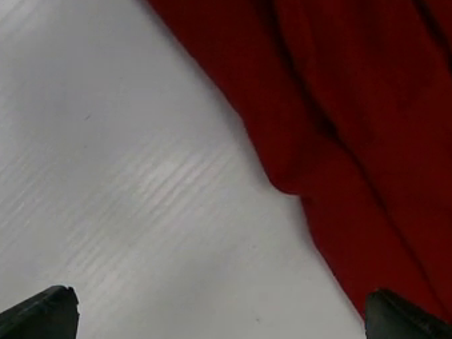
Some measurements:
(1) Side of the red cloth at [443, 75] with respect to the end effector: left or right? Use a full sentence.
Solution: Relative to the end effector, the red cloth at [443, 75] falls on the right.
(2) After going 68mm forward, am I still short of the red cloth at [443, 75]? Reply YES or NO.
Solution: YES.
